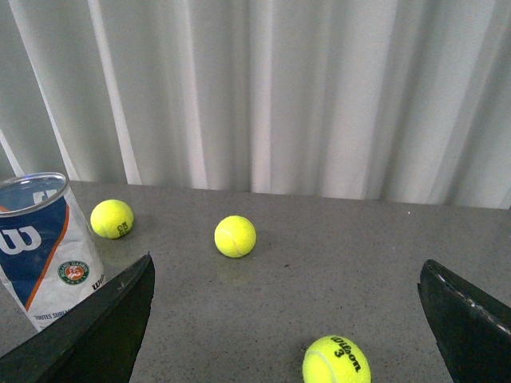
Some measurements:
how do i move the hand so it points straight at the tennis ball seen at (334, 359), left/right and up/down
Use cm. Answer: right by 6.7 cm, down by 22.1 cm
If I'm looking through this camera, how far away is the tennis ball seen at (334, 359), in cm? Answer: 30.5 cm
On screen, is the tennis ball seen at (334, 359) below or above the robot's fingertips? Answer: below
